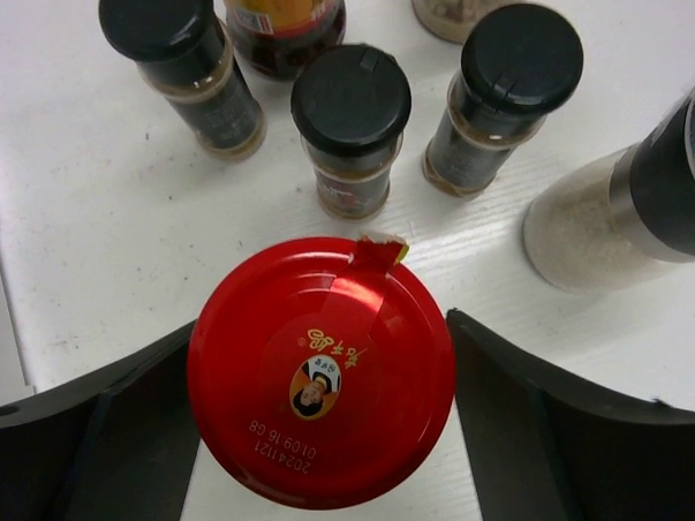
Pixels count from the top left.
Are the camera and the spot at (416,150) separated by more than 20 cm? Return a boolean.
true
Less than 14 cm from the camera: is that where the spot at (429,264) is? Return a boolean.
false
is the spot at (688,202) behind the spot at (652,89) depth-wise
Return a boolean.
false
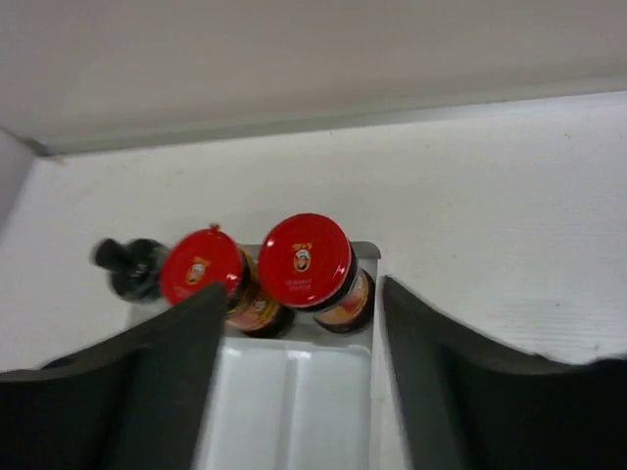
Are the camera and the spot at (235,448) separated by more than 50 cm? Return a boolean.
false
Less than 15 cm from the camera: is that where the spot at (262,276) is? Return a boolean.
false
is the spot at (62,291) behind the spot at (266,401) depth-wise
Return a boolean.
true
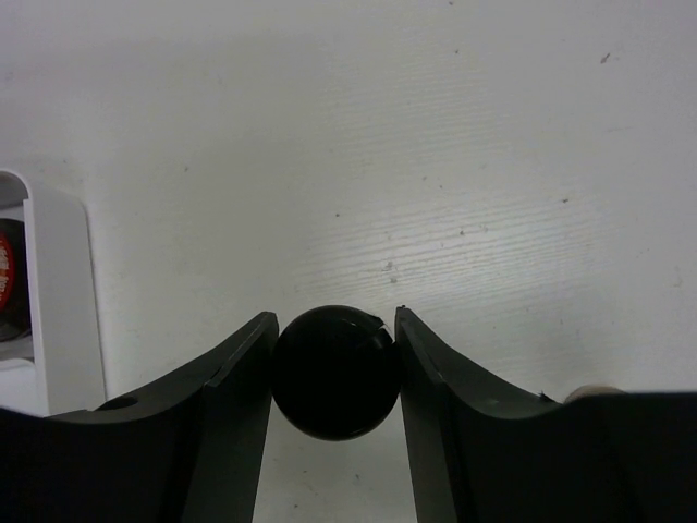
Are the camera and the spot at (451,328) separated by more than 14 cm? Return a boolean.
true
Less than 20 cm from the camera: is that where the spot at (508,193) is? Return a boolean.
false
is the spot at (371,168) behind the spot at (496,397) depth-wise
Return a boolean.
true
